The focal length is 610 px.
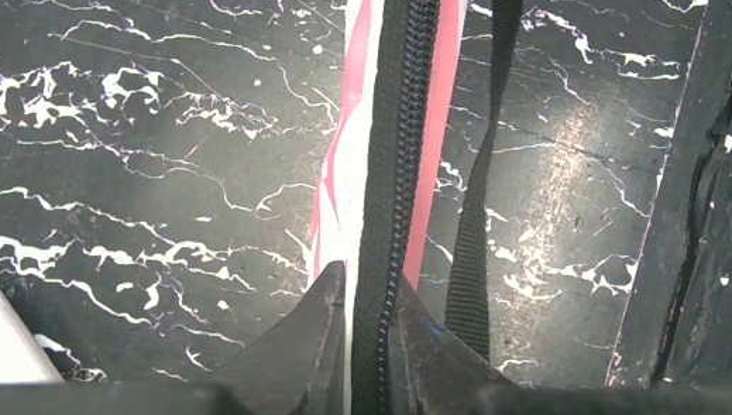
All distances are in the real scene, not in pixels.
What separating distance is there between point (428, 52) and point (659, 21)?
394mm

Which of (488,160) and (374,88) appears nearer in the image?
(374,88)

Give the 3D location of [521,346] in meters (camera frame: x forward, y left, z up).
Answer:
(0.405, -0.103, -0.092)

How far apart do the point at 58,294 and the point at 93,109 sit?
130 millimetres

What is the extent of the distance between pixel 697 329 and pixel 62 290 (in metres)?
0.430

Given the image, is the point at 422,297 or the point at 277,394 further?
the point at 422,297

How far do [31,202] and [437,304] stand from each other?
0.287m

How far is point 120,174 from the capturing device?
42.4 centimetres

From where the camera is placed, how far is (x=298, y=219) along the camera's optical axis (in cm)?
41.9

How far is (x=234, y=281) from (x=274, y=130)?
0.107m

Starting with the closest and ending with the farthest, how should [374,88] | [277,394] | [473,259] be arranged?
[277,394]
[374,88]
[473,259]

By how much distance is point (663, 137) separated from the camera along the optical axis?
1.394 feet

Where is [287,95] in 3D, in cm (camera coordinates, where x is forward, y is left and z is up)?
(43.1, 5.5, 7.9)

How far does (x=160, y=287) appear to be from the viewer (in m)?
0.413

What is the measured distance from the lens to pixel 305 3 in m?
0.441

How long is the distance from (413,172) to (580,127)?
0.347 meters

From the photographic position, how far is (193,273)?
41.4 centimetres

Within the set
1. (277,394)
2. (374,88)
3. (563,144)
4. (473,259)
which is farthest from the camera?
(563,144)

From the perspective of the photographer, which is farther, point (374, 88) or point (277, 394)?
point (374, 88)

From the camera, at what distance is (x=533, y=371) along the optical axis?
40.3cm

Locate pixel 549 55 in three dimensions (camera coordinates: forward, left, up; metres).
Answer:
(0.434, -0.131, 0.108)

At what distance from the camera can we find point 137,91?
17.04 inches

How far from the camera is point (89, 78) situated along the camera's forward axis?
434mm
